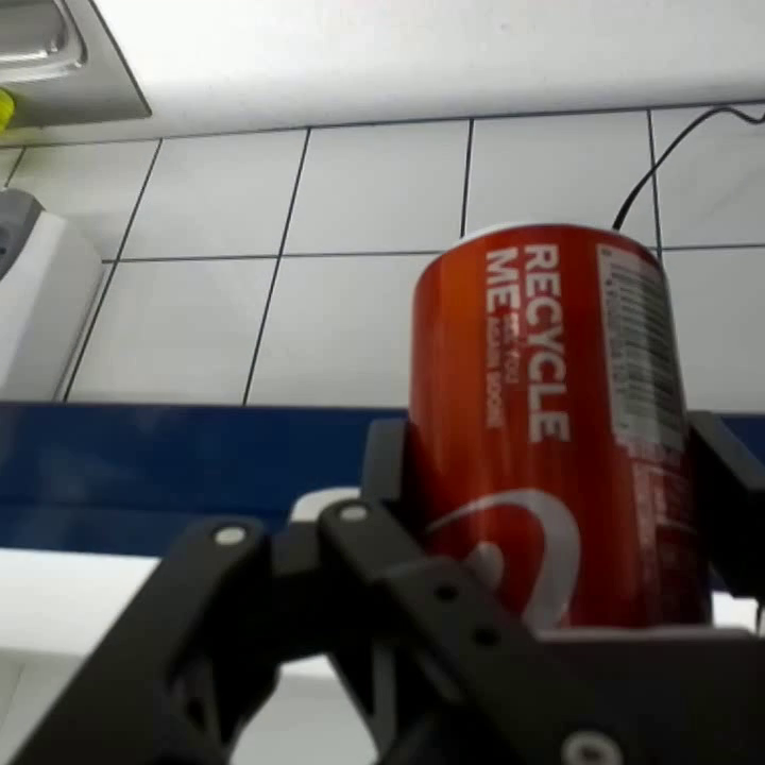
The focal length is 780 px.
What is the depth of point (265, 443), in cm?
34.6
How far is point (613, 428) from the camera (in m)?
0.13
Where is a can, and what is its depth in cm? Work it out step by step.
Location: (540, 351)
Edges: (412, 450), (684, 414)
Apparent size = √((684 - 412)² + (450 - 414)²) = 274 px
True size ≈ 5.1 cm
Distance from the camera = focal length · true size / apparent size = 780 · 5.1 / 274 = 14.5 cm
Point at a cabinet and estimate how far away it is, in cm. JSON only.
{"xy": [29, 456], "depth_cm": 36.6}
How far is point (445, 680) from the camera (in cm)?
8.3
